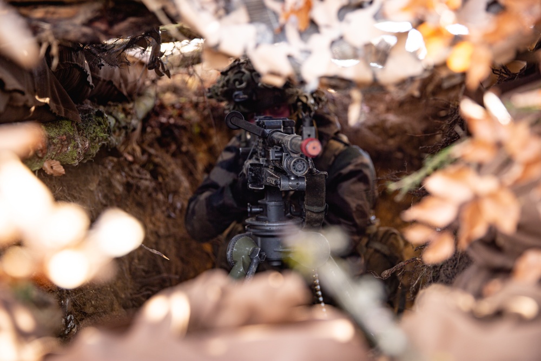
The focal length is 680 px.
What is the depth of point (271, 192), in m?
1.632
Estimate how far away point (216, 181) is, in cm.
198.2
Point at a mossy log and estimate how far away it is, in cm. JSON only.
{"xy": [91, 131], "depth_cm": 170.8}
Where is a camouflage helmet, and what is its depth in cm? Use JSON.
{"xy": [260, 93], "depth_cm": 184.8}
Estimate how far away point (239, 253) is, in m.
1.641
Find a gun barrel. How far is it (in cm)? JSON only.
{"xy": [286, 141], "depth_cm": 150.1}
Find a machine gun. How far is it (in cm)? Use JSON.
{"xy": [276, 178], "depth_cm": 154.0}
